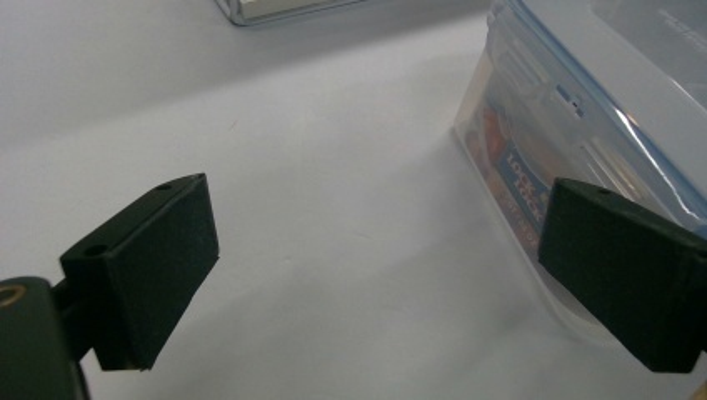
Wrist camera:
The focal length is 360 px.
From the box @ (584, 107) to the point at (657, 314) it is 6.3cm.
From where the picture was taken, the box @ (584, 107) is about 10.4cm away.
The range offset of the point at (152, 155) beyond the point at (324, 364) is 3.9cm.
